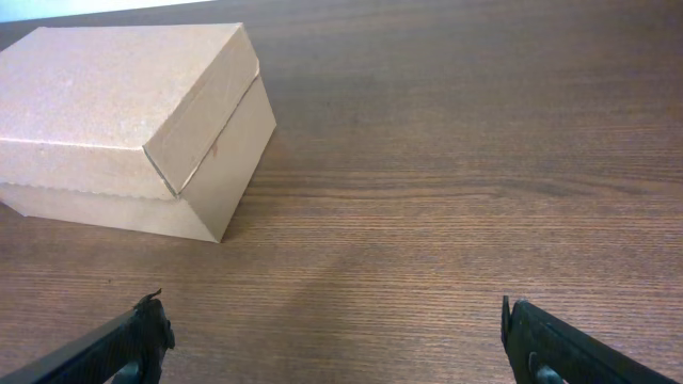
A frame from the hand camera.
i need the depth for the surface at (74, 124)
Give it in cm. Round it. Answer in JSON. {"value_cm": 20}
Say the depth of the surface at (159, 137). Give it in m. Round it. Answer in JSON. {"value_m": 0.19}
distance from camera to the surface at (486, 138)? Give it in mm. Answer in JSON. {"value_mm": 294}
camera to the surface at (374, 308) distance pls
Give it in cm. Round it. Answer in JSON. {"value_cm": 21}
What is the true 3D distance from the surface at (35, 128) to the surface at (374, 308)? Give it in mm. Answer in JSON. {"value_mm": 227}
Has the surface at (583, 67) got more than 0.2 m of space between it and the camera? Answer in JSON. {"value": true}
